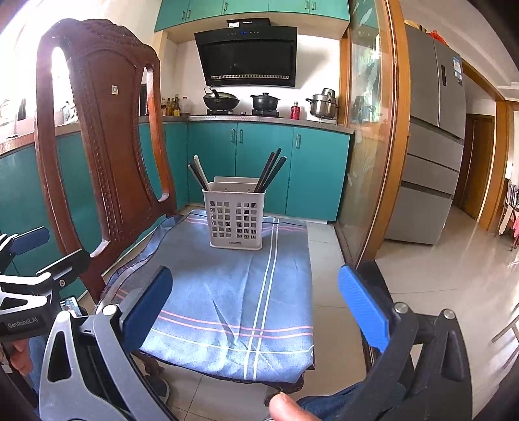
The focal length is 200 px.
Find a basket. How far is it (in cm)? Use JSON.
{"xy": [233, 209], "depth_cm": 45.7}
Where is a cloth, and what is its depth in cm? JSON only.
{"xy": [235, 316], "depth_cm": 30.6}
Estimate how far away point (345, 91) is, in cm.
147.6
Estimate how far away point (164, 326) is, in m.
0.27
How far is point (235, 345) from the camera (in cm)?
25.0
